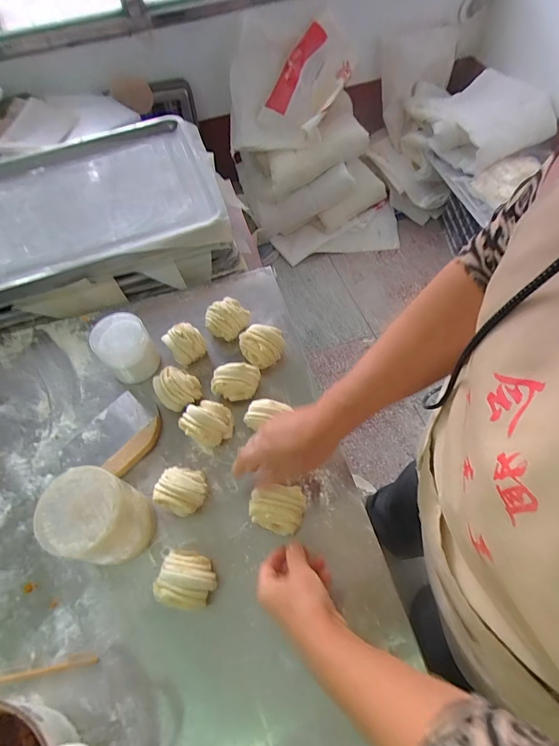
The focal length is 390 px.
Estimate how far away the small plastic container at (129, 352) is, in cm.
64.6
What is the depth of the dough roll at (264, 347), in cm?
64.6
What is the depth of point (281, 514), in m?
0.481
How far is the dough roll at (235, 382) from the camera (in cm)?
61.4
